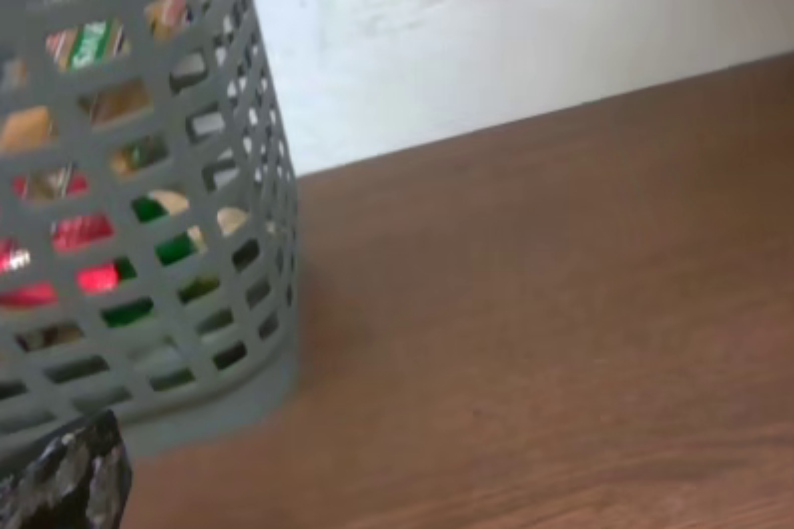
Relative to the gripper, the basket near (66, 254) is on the left.
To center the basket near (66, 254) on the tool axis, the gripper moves 163 millimeters left and 55 millimeters down.
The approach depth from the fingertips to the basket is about 155 millimeters.
